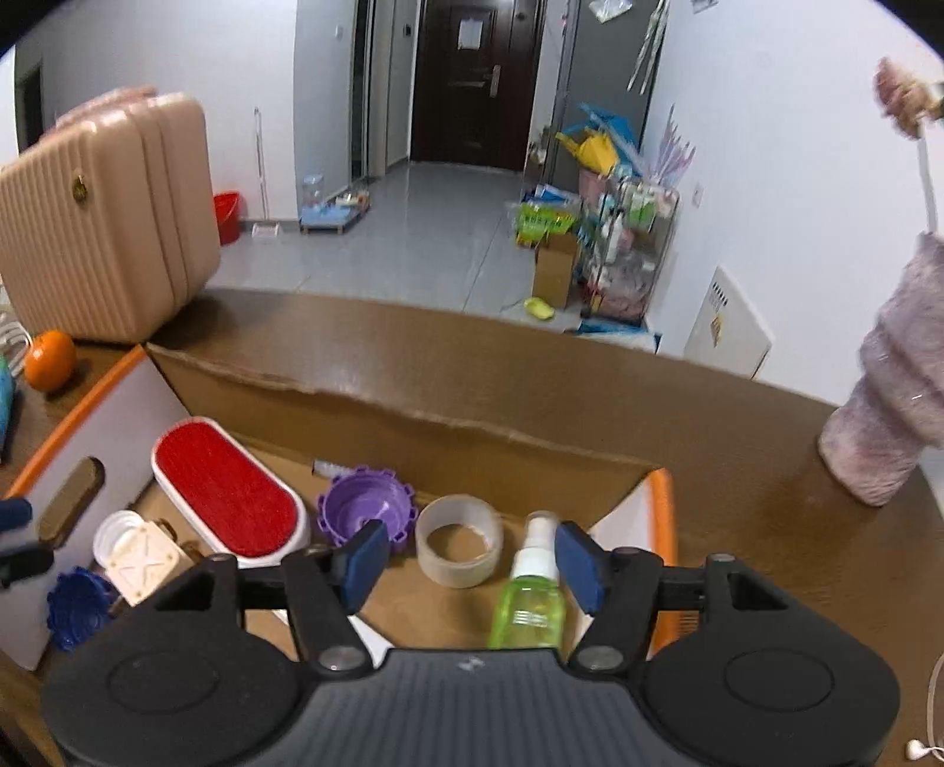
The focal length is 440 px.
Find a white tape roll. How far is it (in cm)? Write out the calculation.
Pixel: (470, 512)
Opposite edges: (459, 495), (459, 587)
Size in the image = 587 - 495 = 92 px
Physical size ~ 4.9 cm
Distance = focal length * physical size / size in the image = 440 * 4.9 / 92 = 23.4 cm
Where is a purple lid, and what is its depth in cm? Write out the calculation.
Pixel: (361, 496)
Opposite edges: (317, 502), (417, 513)
Size in the image = sqrt((417 - 317)**2 + (513 - 502)**2) = 101 px
Physical size ~ 5.4 cm
Distance = focal length * physical size / size in the image = 440 * 5.4 / 101 = 23.5 cm
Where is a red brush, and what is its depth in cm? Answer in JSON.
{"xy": [234, 501], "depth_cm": 20.9}
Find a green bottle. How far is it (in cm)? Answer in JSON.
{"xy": [529, 613], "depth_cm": 18.8}
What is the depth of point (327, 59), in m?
1.963
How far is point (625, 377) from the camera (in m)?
0.371
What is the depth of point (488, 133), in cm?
368.9
